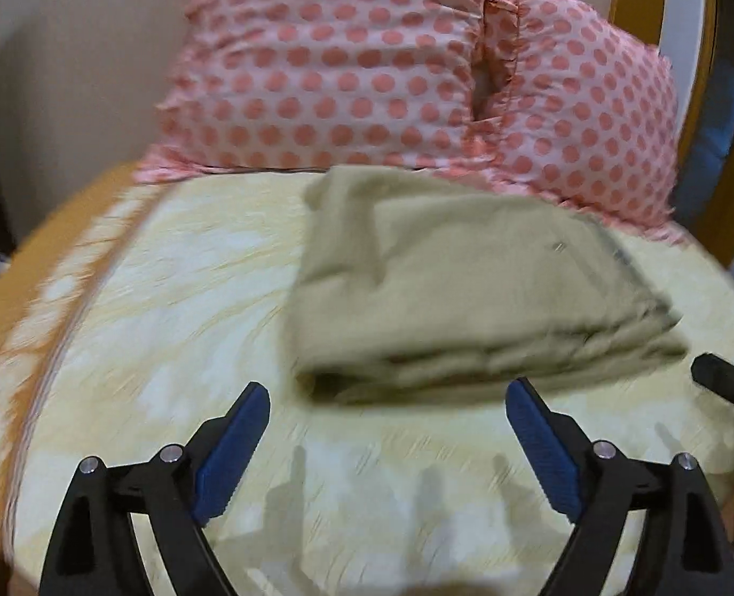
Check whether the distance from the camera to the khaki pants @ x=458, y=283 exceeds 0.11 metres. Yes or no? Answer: yes
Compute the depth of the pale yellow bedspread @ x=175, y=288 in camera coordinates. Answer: 0.221 metres
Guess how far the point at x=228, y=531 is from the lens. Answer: 0.109 metres
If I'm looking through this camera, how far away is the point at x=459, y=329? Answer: 0.164 metres
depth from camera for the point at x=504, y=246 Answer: 0.267 metres
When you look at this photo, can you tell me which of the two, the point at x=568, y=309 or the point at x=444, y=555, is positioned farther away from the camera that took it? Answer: the point at x=568, y=309
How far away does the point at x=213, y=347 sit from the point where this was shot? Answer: 0.185 metres
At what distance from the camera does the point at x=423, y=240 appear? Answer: 0.257 metres
